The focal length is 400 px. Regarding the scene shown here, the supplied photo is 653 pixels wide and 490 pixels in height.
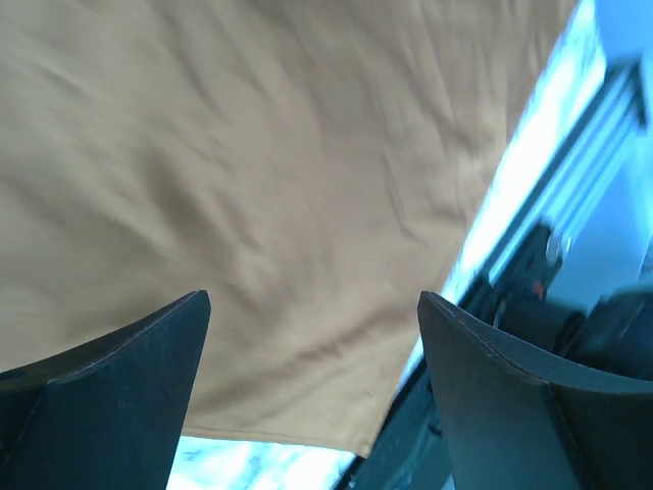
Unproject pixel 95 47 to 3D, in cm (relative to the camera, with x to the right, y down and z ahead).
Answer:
(-9.4, -8.2, 15.9)

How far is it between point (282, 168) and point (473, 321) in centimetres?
14.2

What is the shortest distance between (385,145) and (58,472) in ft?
0.76

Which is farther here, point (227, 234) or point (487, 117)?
point (487, 117)

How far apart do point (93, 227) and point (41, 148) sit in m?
0.04

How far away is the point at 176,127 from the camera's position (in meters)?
0.18

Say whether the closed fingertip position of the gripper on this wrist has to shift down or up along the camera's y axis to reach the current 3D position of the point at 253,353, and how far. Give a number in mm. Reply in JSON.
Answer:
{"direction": "down", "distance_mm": 42}

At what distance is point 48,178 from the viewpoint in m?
0.16

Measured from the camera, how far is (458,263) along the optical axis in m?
0.33

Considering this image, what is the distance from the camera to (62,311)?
17.2 cm

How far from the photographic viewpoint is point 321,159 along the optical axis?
0.23 metres

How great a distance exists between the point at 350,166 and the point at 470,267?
15.8 cm

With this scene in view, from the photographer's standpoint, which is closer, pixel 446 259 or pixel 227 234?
pixel 227 234

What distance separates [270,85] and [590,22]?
1.125 feet

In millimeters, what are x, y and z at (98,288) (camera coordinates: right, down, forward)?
(-104, 17, 178)

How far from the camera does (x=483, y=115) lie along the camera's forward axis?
0.31 m

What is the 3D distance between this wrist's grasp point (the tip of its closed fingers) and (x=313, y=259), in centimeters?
9.5

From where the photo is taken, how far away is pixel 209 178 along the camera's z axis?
0.646ft

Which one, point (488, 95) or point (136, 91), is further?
point (488, 95)

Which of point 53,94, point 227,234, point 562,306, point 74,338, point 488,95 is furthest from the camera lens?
point 562,306

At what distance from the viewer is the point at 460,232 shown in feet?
1.05

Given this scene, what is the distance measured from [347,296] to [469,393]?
0.560 ft

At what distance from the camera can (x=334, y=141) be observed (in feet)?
0.77

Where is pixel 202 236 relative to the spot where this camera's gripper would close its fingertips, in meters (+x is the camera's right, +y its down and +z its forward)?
(-0.057, -0.026, 0.052)

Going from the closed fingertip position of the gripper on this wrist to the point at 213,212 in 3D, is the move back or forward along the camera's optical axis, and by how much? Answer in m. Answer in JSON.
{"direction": "forward", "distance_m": 0.053}

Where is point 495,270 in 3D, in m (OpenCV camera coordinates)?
(0.150, 0.018, 0.360)

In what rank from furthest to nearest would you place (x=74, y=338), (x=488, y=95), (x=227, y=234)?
(x=488, y=95)
(x=227, y=234)
(x=74, y=338)
